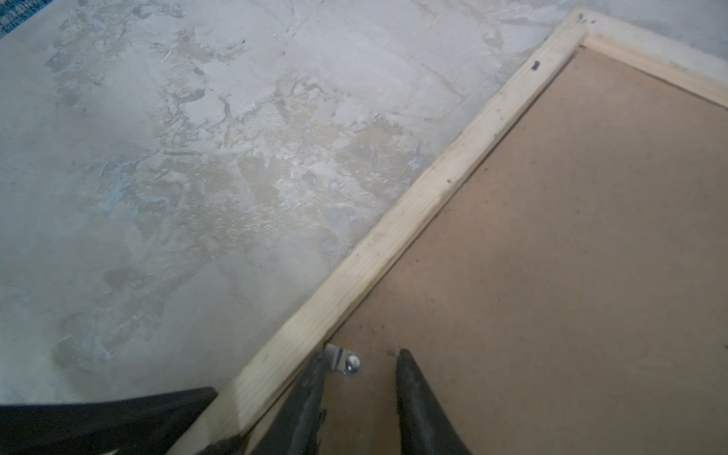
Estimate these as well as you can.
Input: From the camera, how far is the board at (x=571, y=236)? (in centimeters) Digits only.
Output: 11.6
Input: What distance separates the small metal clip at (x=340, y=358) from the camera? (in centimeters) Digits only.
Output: 10.7
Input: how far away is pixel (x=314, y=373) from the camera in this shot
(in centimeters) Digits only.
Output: 8.2
